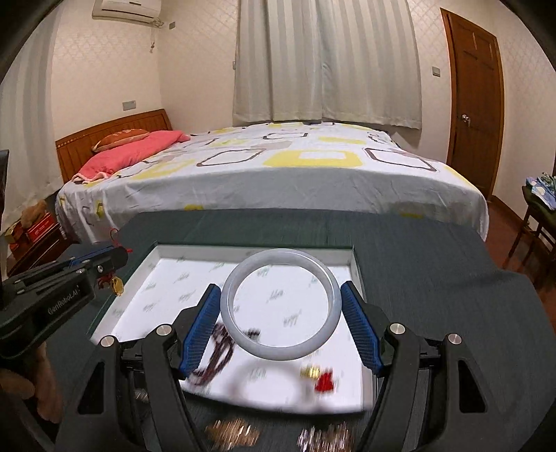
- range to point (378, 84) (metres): 1.27
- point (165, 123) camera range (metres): 1.81
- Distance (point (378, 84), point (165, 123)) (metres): 2.09
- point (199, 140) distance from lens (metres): 1.34
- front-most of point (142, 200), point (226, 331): point (226, 331)
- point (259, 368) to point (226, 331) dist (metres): 0.06
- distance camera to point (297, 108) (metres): 1.55
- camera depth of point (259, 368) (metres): 0.18
